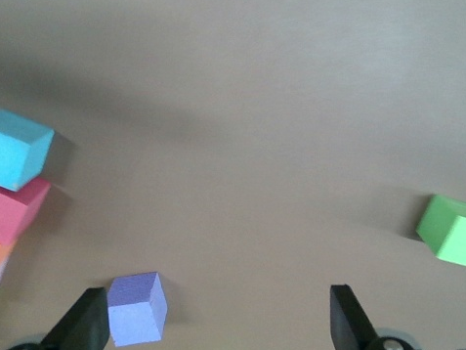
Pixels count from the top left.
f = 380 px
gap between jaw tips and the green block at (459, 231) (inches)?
15 inches

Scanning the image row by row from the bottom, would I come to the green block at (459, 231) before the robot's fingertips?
nope

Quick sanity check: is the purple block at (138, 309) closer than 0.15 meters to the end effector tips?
nope

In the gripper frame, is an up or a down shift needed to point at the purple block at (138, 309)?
down

